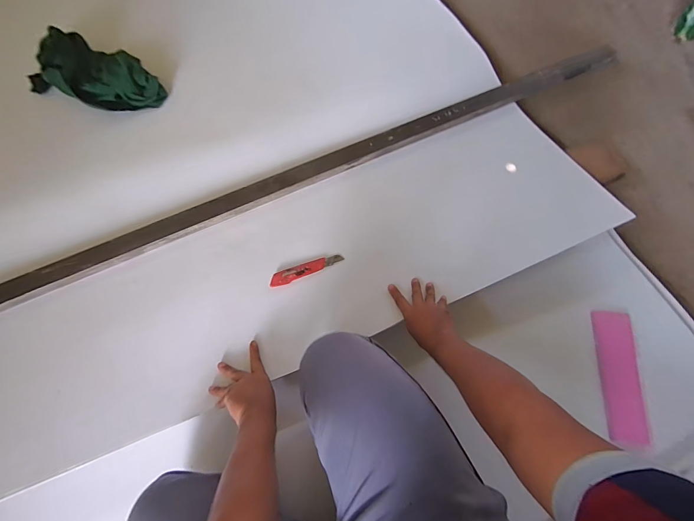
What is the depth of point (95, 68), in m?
0.915
